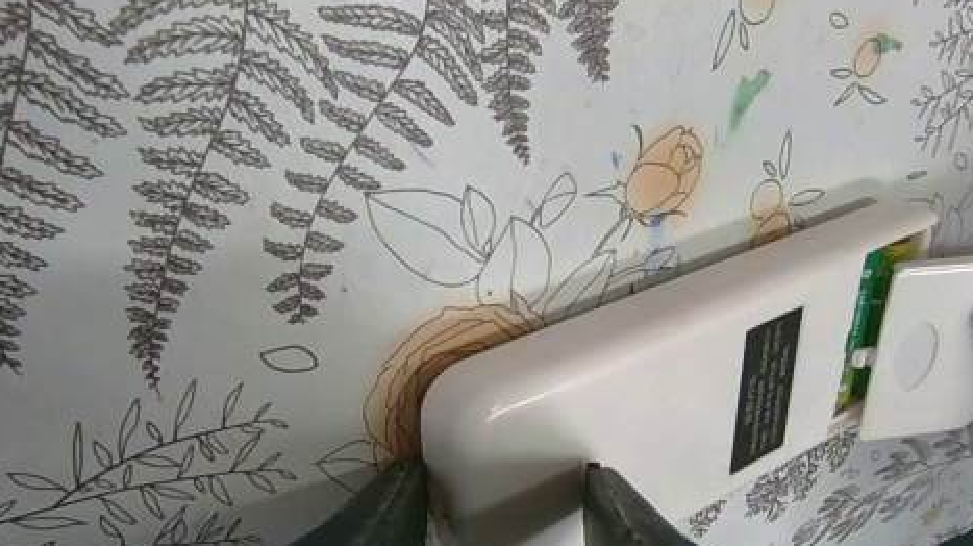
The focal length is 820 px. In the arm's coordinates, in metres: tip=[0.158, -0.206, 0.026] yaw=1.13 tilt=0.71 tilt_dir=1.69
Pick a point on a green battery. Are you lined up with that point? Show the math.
Green battery: at (876, 276)
Going straight down, the gripper lands at: (503, 481)
Gap right in the image ≈ 0.094 m
Gap up in the image ≈ 0.020 m
Image right, in the arm's axes = (cos(yaw), sin(yaw)) = (cos(1.13), sin(1.13)) = (0.427, 0.904)
Image up, in the arm's axes = (-sin(yaw), cos(yaw)) = (-0.904, 0.427)
Move = gap right · image right + gap up · image up = 0.094 · (0.427, 0.904) + 0.020 · (-0.904, 0.427) = (0.022, 0.094) m
Goal = tip + move = (0.158, -0.206) + (0.022, 0.094) = (0.180, -0.112) m
Distance to move = √(0.022² + 0.094²) = 0.097 m
Lined up (within 0.02 m)? 0.097 ≥ 0.02, so no
